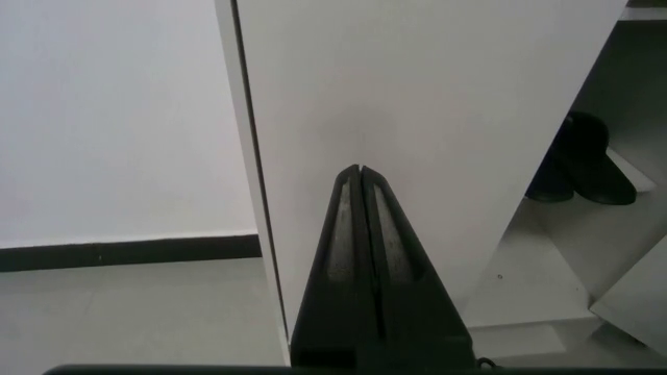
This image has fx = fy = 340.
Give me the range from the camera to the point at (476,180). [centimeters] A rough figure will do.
31 centimeters.

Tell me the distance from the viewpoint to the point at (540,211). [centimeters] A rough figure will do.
69 centimeters.

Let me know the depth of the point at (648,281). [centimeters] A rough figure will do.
46 centimeters.

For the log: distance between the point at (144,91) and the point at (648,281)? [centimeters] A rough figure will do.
77 centimeters.

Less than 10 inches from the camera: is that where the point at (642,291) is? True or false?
False.

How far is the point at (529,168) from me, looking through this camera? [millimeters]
304 millimeters.

